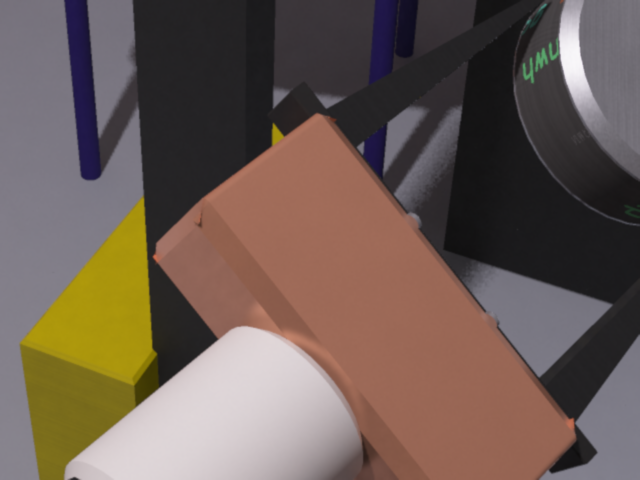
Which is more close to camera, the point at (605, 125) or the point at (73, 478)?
The point at (73, 478)
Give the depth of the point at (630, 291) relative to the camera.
Roughly 428 mm
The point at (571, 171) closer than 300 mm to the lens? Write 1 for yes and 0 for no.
0
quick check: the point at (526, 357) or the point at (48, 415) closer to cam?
The point at (48, 415)
